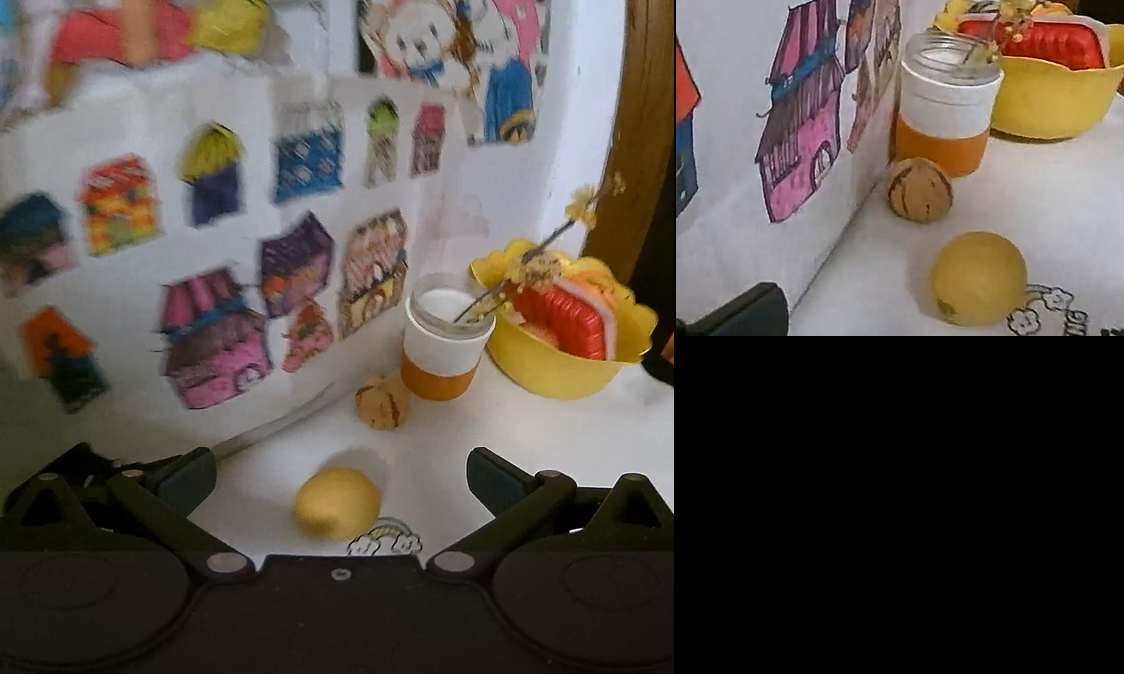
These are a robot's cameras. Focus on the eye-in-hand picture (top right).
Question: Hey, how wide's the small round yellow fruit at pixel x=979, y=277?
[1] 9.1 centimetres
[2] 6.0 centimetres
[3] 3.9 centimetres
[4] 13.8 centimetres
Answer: [2]

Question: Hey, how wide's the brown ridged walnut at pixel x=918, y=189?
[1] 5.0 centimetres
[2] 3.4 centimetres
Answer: [1]

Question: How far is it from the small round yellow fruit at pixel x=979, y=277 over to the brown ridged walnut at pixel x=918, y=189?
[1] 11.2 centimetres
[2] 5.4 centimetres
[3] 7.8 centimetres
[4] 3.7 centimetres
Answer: [1]

